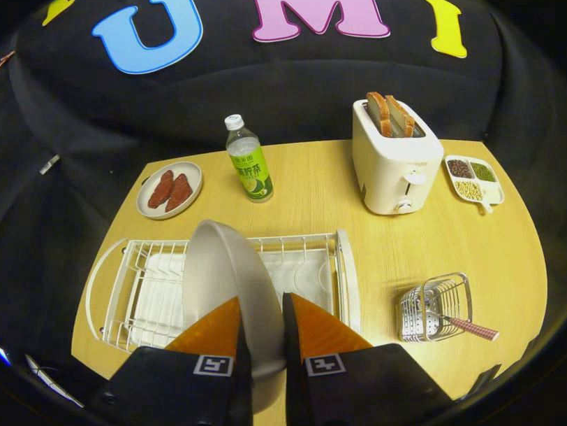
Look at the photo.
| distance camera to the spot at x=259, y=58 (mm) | 412 |
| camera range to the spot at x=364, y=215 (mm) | 425 |
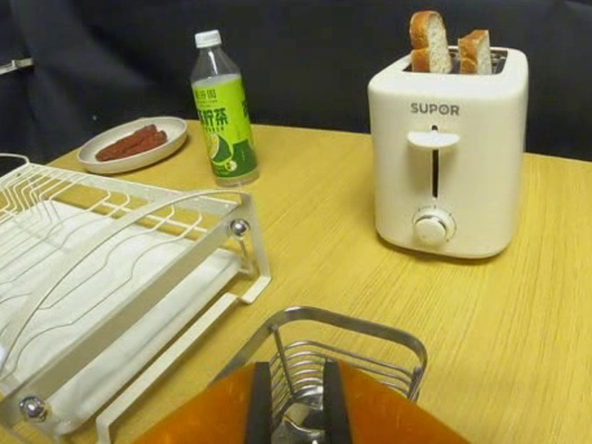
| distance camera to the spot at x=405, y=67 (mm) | 340 |
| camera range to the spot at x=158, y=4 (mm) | 693 |
